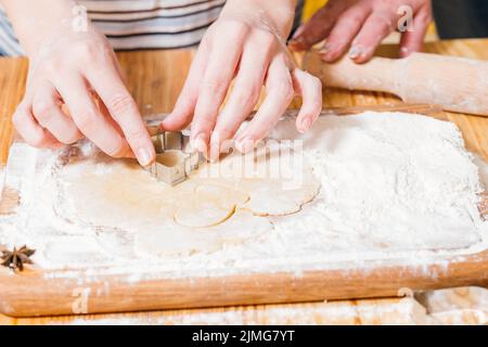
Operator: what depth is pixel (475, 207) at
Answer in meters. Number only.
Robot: 0.91
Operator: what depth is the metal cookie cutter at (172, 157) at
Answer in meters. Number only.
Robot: 0.97
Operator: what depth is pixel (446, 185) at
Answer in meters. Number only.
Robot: 0.93
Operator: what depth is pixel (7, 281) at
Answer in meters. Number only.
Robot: 0.84
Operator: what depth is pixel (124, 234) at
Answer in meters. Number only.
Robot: 0.88
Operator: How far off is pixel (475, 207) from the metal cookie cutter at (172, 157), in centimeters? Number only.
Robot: 29
